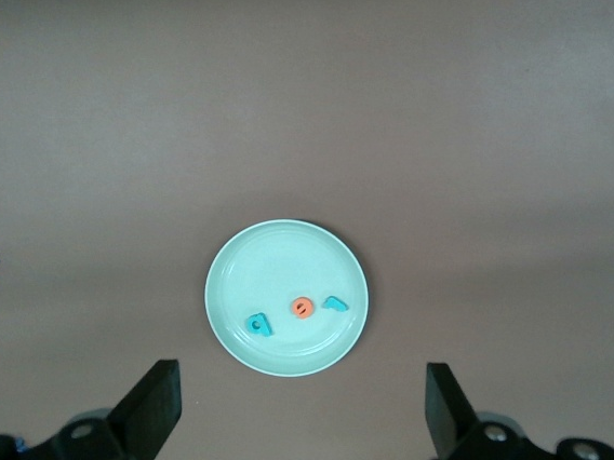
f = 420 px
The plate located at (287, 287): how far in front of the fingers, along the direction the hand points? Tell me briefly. The plate is 13.9 inches ahead.
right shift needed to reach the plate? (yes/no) No.
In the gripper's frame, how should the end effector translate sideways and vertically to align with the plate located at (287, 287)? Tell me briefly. Go 1.8 inches left and 2.6 inches down.
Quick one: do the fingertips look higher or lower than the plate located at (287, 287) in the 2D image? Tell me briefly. In the 2D image, the fingertips appear lower than the plate located at (287, 287).
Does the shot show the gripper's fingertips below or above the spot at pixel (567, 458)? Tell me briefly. In the shot, the gripper's fingertips are above the spot at pixel (567, 458).
